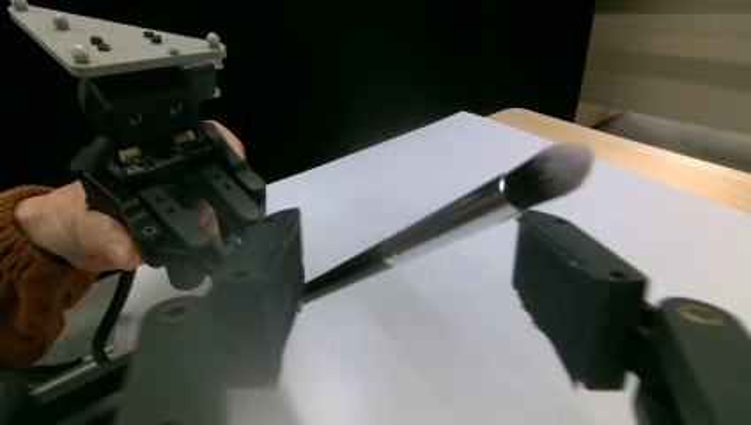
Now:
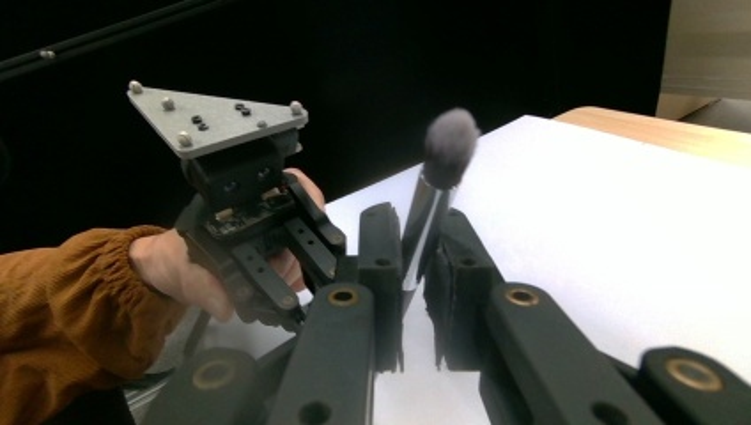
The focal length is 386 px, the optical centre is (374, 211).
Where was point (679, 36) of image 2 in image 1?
[596, 50]
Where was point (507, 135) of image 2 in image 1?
[446, 129]
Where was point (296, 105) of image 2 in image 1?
moved
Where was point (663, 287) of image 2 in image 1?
hidden
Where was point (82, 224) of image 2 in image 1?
out of view
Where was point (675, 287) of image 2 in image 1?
hidden
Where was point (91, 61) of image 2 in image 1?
out of view
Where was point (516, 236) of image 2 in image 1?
hidden
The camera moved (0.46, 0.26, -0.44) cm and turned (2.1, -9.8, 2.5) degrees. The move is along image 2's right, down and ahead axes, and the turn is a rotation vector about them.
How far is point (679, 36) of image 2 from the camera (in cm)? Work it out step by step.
Match in image 1: (596, 50)
Lens distortion: small
With the camera's turn undone = (596, 50) rotated by (-2.1, 9.8, -2.5) degrees = (682, 36)
Disparity in x = 682 - 679 = 3 px, too small to triangulate
Estimated depth: about 130.9 cm
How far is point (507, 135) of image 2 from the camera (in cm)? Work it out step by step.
Match in image 1: (446, 129)
Lens distortion: small
With the camera's turn undone = (446, 129) rotated by (-2.1, 9.8, -2.5) degrees = (513, 136)
Disparity in x = 513 - 507 = 6 px, too small to triangulate
Estimated depth: about 53.7 cm
